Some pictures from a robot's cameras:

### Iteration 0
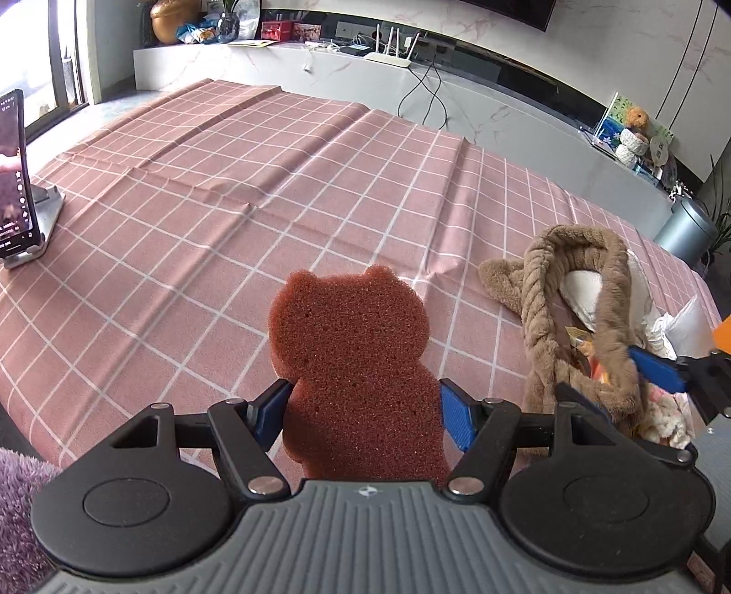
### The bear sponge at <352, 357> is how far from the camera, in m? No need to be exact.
About 0.14 meters.

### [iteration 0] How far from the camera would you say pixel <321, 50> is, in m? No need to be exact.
Its depth is about 1.20 meters.


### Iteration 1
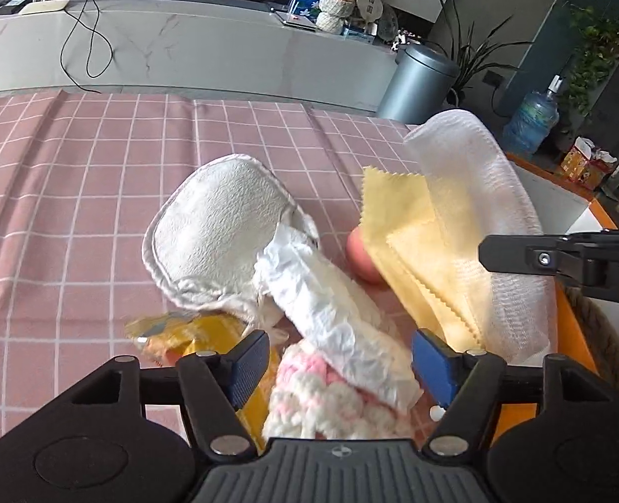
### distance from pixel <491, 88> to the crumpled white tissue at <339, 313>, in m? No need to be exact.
Straight line: 2.30 meters.

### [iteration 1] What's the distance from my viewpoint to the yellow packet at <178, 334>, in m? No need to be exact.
0.19 meters or so.


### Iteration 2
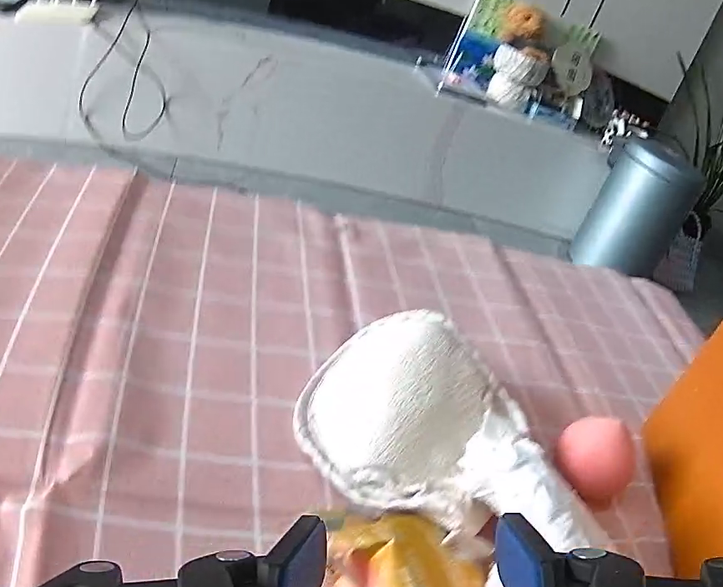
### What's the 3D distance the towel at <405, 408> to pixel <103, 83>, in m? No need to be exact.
Close to 1.30 meters.

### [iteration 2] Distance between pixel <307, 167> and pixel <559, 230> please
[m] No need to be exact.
Looks like 0.73 meters.


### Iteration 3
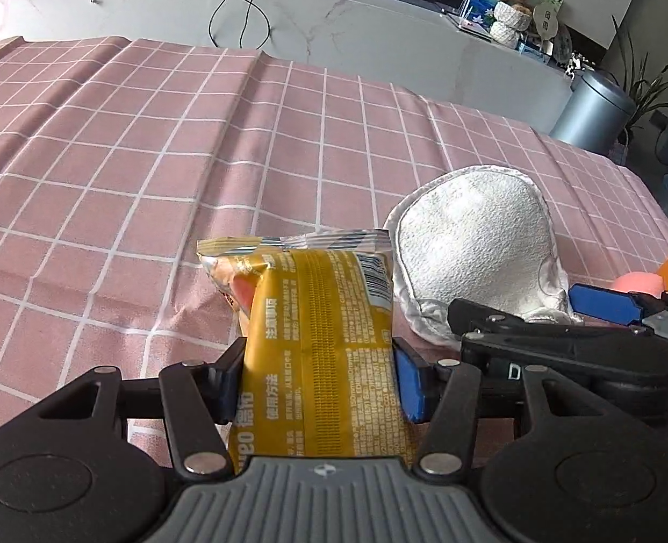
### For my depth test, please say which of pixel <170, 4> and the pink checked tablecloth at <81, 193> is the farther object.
Pixel <170, 4> is more distant.


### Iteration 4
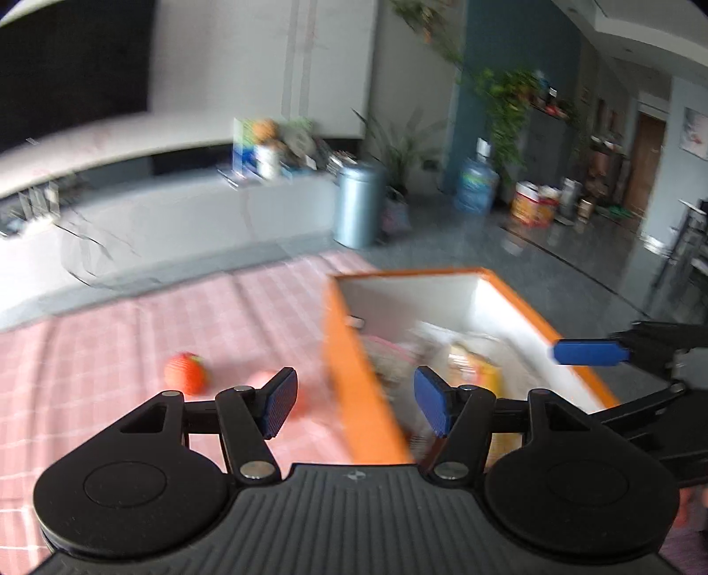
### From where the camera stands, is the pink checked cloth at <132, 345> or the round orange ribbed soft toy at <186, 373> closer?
Pretty sure it's the round orange ribbed soft toy.

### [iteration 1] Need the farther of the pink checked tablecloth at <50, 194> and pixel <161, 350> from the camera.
The pink checked tablecloth at <50, 194>.

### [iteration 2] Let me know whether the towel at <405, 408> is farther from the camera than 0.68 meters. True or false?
False.

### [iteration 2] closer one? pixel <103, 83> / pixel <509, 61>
pixel <103, 83>

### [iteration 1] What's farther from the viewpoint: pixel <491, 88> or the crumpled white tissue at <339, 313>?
pixel <491, 88>

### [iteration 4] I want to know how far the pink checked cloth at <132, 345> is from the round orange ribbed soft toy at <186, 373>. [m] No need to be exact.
Best guess: 0.13 meters.

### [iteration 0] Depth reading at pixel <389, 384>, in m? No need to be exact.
It's roughly 0.13 meters from the lens.

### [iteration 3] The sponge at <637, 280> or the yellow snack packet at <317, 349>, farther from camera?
The sponge is more distant.

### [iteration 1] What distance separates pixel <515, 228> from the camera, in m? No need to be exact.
Looks like 0.16 meters.

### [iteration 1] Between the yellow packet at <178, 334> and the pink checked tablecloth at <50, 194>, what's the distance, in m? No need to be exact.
It comes to 0.19 meters.

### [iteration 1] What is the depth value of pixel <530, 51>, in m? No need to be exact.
It's about 1.72 meters away.

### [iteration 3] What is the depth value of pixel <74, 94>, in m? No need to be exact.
0.27 meters or so.

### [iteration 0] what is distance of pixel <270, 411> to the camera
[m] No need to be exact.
Roughly 0.11 meters from the viewpoint.

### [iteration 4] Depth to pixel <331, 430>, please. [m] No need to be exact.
It's 0.31 meters away.

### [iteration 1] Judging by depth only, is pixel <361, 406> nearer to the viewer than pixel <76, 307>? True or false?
True.

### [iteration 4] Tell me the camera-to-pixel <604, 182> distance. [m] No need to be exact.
Maybe 3.35 meters.

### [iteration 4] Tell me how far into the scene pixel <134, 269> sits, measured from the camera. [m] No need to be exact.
Around 1.21 meters.

